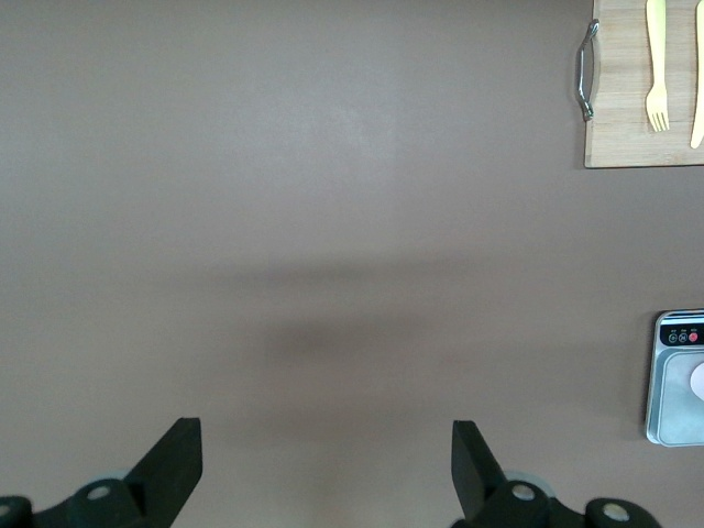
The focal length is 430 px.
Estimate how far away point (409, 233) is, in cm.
56.9
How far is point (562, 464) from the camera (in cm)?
64.2
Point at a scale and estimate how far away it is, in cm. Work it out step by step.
Pixel: (675, 398)
Edges: (674, 311), (674, 446)
Span in pixels = 446 − 311 = 135 px
True span ≈ 19.7 cm
Depth = focal length × true span ÷ span in pixels = 430 × 19.7 ÷ 135 = 62.7 cm
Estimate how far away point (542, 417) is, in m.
0.63
